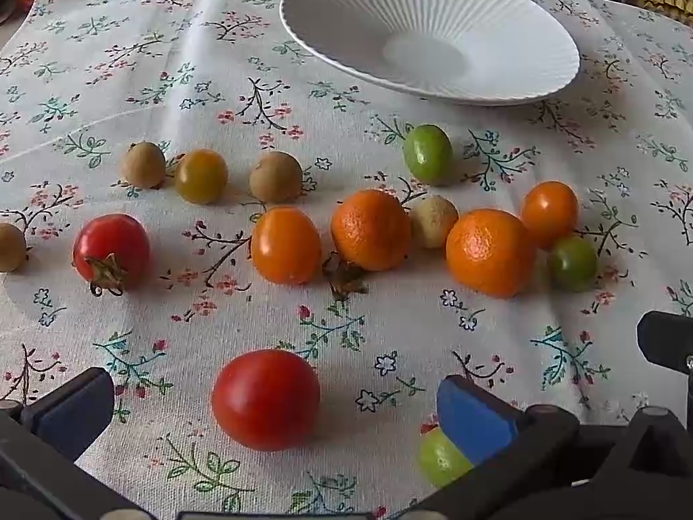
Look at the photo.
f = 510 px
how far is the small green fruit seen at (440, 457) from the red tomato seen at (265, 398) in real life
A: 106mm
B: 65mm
B
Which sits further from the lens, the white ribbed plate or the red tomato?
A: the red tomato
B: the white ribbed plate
B
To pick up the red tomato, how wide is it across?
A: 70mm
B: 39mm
B
